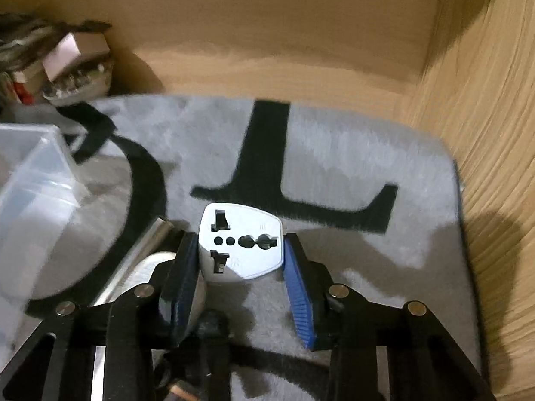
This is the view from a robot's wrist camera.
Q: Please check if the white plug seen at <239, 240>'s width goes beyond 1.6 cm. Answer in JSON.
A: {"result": true}
